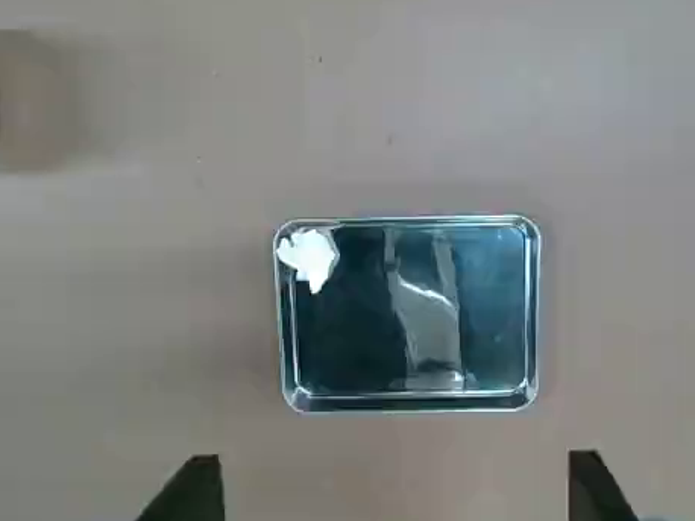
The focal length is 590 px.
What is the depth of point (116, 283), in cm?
60.6
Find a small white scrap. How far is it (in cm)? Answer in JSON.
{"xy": [311, 254], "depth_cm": 59.7}
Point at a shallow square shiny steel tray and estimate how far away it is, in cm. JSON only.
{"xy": [411, 312], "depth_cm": 60.7}
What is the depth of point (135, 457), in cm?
63.8
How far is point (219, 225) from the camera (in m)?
0.60
